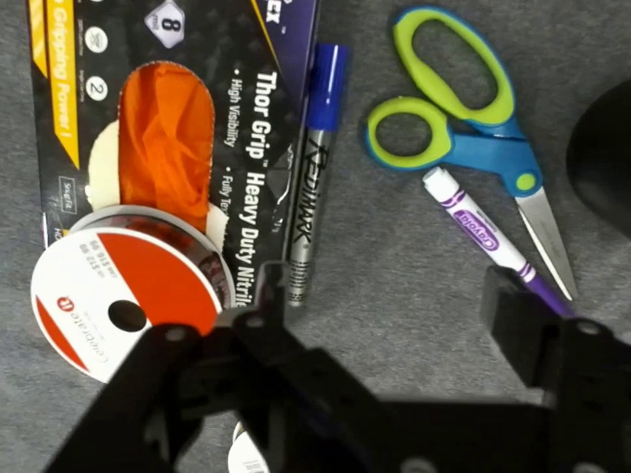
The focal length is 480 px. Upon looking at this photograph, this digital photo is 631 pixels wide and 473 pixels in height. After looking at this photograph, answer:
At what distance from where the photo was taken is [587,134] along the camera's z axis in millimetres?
263

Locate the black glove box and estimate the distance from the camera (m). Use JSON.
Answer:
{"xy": [177, 39], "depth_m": 0.216}

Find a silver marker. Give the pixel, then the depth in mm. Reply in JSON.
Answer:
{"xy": [313, 177], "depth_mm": 275}

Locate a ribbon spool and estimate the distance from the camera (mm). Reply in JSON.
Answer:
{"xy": [125, 295], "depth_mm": 239}

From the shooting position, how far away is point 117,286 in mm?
237

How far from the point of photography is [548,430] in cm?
8.5

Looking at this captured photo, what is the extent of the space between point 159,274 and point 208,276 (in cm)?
2.4

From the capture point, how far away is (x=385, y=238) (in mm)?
313

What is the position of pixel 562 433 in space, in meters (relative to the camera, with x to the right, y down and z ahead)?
(0.039, 0.031, 0.078)

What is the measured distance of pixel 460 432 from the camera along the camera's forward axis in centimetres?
8.8

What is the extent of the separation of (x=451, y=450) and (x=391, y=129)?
227 millimetres

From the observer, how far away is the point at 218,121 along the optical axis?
22.9 cm

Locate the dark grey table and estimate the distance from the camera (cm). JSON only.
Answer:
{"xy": [409, 342], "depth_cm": 34.3}

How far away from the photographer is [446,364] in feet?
1.14

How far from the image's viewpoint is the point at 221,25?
213mm

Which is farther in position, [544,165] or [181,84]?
[544,165]

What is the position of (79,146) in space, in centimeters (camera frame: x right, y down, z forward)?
(-11.7, -4.5, 23.7)

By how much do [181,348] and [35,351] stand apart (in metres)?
0.32

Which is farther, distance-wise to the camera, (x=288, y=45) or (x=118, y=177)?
(x=118, y=177)

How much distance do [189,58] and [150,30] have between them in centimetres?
2.0

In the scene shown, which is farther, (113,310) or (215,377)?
(113,310)

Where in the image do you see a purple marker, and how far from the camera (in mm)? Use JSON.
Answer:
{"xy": [476, 227], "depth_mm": 296}
